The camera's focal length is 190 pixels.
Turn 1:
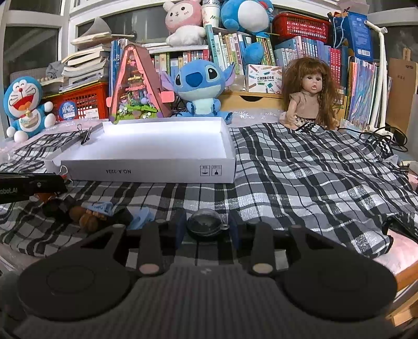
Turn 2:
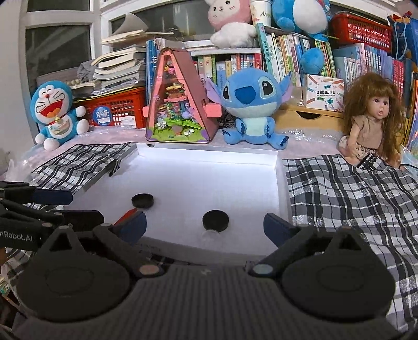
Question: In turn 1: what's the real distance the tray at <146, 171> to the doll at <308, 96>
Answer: 502mm

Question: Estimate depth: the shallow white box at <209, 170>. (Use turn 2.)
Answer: 349mm

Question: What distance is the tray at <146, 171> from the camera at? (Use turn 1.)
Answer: 233mm

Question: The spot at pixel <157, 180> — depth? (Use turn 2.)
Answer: 328mm

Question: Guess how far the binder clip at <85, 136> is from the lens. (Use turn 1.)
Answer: 348mm

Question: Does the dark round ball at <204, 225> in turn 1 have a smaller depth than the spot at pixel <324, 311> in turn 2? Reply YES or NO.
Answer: NO

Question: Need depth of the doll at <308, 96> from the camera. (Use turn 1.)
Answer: 492mm

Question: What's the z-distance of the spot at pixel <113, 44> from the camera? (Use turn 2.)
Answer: 521mm

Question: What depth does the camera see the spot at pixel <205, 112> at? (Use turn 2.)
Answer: 484mm

